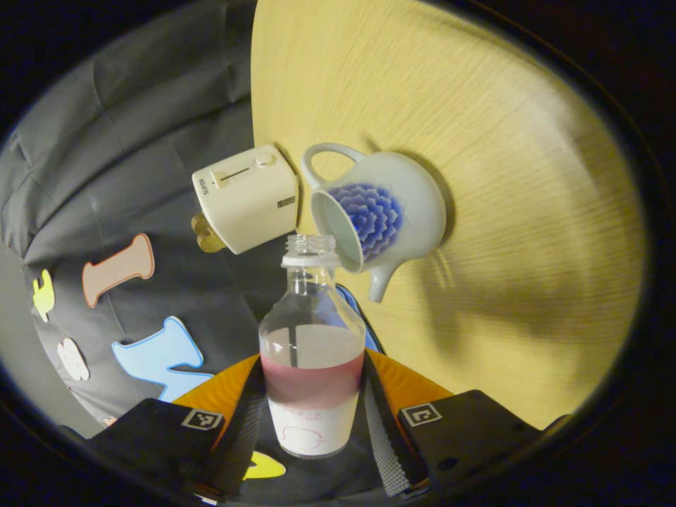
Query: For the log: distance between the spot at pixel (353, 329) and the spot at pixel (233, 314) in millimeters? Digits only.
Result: 468
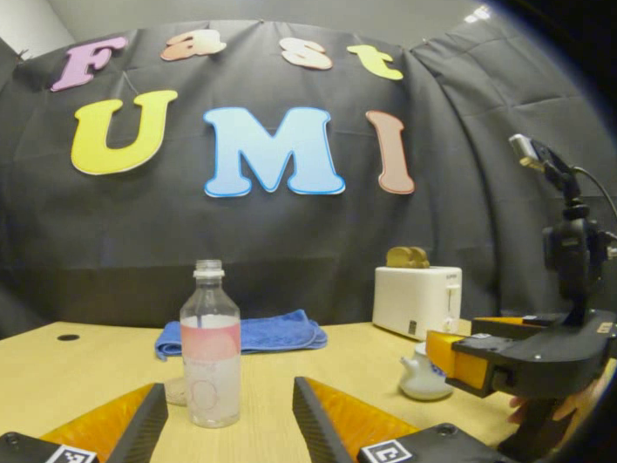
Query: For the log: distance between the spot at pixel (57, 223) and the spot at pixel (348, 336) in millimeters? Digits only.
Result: 861
